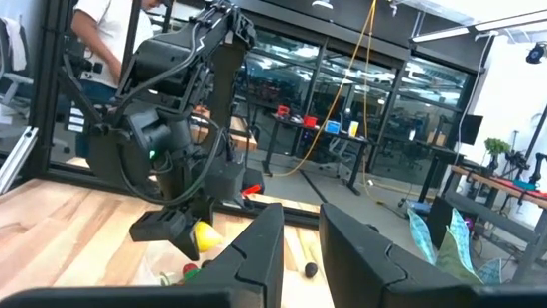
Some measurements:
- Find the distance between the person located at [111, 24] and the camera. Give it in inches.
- 71.5 in
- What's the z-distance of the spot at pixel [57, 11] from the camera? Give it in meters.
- 0.619 m
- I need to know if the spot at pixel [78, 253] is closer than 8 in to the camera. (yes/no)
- no
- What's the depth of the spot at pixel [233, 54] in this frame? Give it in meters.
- 0.569 m
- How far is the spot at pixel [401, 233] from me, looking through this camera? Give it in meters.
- 3.264 m
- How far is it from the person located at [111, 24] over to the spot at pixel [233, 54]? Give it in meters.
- 1.593 m
